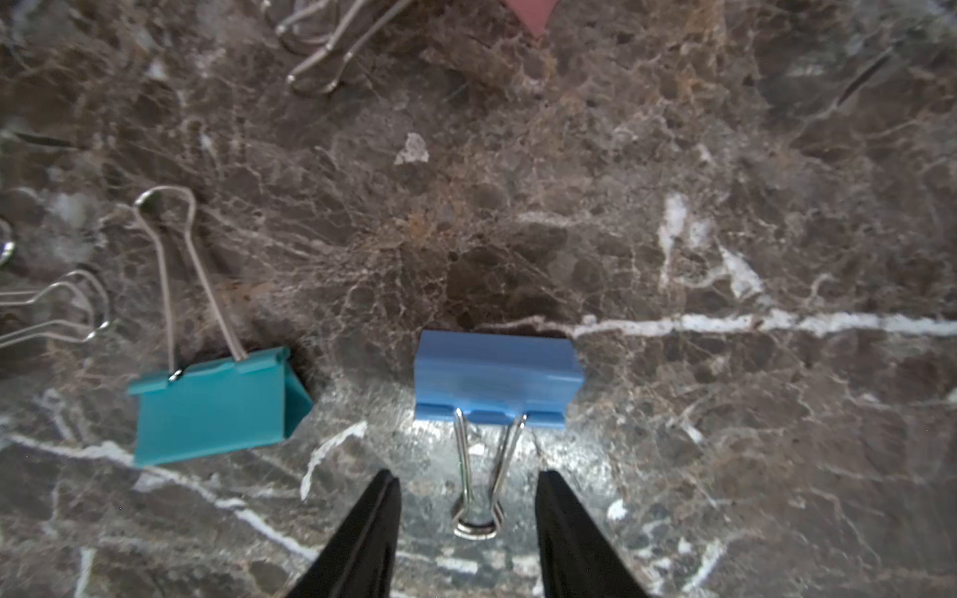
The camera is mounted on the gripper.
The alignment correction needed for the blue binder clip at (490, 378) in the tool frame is 1 cm right and 2 cm up.
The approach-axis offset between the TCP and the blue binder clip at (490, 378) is 2 cm.
